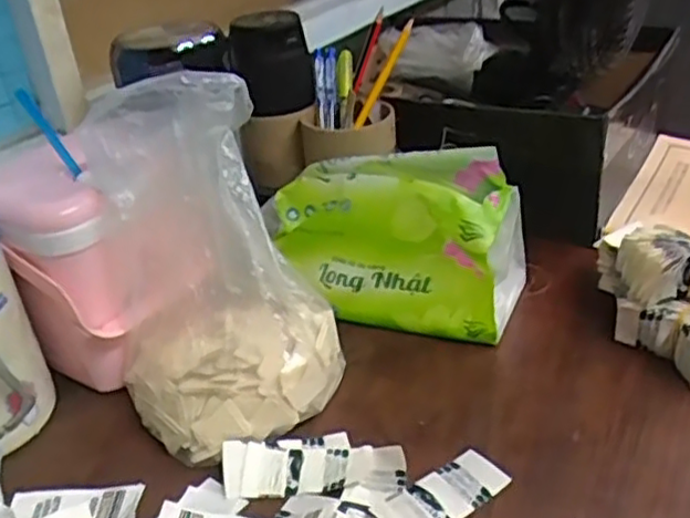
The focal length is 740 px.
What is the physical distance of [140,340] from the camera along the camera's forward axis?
500 millimetres

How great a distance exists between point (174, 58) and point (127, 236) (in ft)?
0.444

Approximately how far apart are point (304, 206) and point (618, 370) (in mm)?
255

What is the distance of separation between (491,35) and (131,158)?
0.523 m

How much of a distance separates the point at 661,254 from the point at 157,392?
333mm

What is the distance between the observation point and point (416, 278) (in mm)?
537

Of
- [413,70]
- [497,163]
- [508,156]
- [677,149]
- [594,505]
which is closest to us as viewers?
[594,505]

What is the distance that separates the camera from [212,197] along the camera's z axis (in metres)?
0.459

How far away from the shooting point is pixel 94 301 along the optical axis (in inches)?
18.93

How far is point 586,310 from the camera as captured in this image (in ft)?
1.827

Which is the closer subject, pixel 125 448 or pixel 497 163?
pixel 125 448

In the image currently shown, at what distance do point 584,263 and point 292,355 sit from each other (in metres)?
0.276

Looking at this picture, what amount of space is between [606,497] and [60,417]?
356 mm

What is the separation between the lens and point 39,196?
0.470 meters

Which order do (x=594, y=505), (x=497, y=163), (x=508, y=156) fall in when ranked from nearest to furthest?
(x=594, y=505) < (x=497, y=163) < (x=508, y=156)

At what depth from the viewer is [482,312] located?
20.37 inches

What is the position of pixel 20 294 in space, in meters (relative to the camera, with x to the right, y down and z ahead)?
(-0.216, 0.024, 0.490)

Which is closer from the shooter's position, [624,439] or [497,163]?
[624,439]

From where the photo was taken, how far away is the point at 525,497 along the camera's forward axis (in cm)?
41.2

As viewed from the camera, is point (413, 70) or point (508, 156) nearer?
point (508, 156)

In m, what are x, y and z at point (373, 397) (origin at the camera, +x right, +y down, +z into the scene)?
(0.019, 0.093, 0.494)

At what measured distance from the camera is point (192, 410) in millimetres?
450

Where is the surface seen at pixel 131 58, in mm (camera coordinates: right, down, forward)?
(-156, -146, 536)
